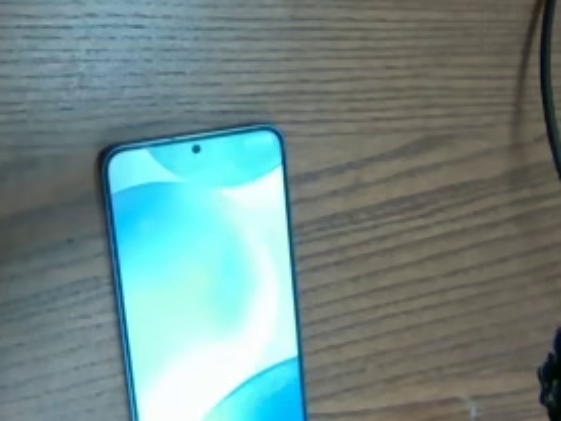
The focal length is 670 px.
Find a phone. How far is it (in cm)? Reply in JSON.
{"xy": [196, 191], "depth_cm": 26.3}
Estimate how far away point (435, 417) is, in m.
0.319
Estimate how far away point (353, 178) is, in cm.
29.3
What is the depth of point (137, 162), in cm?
25.5
